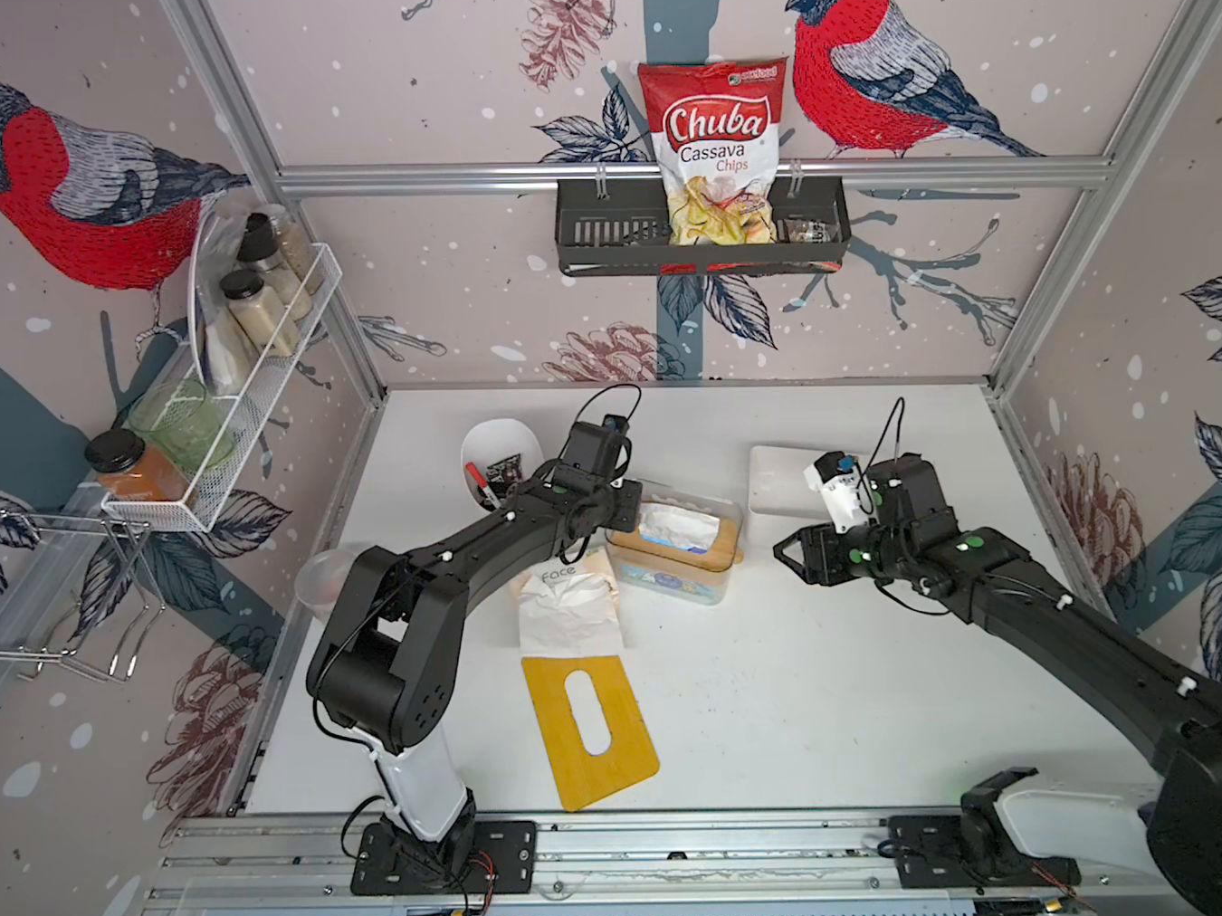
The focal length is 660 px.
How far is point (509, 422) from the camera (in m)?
0.951
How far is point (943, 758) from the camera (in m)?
0.821
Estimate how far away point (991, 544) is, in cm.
60.4
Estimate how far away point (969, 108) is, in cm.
91.5
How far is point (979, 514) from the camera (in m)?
1.053
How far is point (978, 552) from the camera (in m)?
0.598
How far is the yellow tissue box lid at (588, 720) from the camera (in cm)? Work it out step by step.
Actual span ≈ 13.3 cm
Endpoints: (538, 737), (639, 703)
Span in pixels = √((639 - 538)² + (737 - 703)²) = 107 px
Depth = focal length × actual span / span in pixels = 660 × 13.3 / 107 = 82.0 cm
